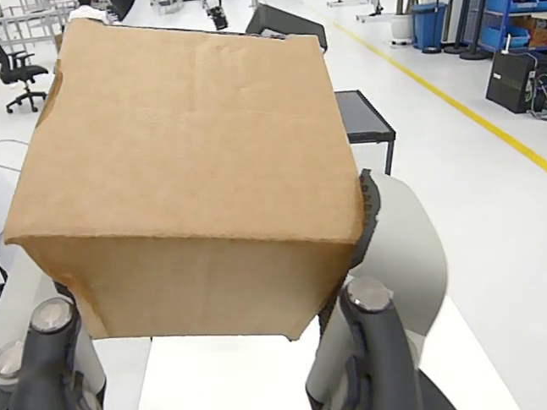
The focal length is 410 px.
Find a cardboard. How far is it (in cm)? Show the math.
Pixel: (189, 192)
Edge pixels: (21, 173), (361, 198)
Apparent size = √((361 - 21)² + (198 - 173)²) = 341 px
Actual size ≈ 7.9 cm
Distance = focal length × actual size / apparent size = 410 × 7.9 / 341 = 9.5 cm
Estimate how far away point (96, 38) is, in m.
0.12
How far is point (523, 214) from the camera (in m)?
2.10
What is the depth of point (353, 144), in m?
1.01
